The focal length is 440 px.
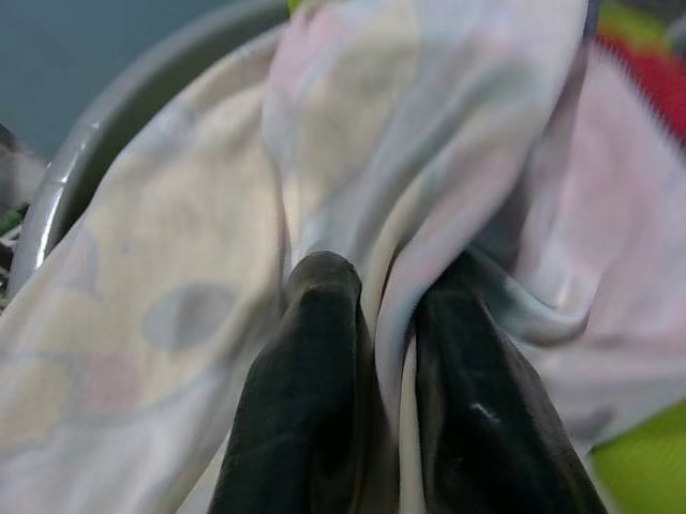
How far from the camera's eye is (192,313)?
0.108 meters

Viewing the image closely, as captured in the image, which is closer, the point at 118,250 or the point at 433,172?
the point at 433,172

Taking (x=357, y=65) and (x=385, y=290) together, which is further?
(x=357, y=65)

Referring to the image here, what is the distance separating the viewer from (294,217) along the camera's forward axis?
115 mm

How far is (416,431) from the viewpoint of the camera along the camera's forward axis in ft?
0.223

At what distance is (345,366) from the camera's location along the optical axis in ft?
0.202

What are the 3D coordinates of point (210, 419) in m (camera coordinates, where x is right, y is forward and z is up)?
(-0.028, 0.090, -0.034)

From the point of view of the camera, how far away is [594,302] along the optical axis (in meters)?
0.093

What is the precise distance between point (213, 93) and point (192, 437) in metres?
0.125

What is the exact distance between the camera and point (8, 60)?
23.7 cm

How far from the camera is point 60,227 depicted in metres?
0.156

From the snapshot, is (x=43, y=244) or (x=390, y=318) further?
(x=43, y=244)

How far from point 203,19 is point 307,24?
0.313ft

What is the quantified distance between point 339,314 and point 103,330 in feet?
0.238

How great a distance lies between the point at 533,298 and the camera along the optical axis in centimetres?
9.2

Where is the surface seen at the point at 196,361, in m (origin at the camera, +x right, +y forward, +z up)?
(-0.034, 0.099, -0.024)

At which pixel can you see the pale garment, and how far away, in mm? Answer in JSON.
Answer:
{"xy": [354, 160], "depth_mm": 109}

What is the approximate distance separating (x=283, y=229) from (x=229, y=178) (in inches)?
1.33
